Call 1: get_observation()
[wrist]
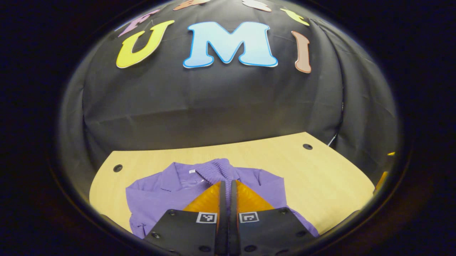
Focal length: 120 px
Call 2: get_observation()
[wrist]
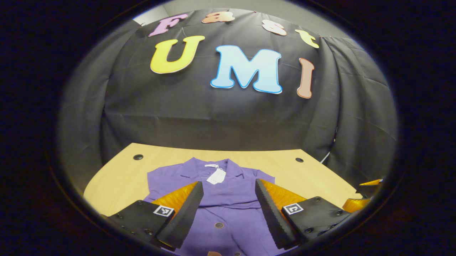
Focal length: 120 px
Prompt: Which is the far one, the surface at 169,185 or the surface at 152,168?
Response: The surface at 152,168

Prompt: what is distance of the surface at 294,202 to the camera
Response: About 2.7 inches

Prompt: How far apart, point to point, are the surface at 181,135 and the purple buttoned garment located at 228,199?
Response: About 18.5 inches

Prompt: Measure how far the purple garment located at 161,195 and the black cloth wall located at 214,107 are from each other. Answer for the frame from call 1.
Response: About 14.9 inches

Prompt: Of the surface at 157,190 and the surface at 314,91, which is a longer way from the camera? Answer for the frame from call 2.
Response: The surface at 314,91

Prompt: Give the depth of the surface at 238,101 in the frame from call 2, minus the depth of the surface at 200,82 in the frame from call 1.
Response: 7.2 inches

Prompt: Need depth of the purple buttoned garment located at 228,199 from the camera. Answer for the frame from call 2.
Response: About 10.4 inches

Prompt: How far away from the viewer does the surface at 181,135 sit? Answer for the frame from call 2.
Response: About 23.8 inches

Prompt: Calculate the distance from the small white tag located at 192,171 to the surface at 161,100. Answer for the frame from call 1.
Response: About 12.3 inches

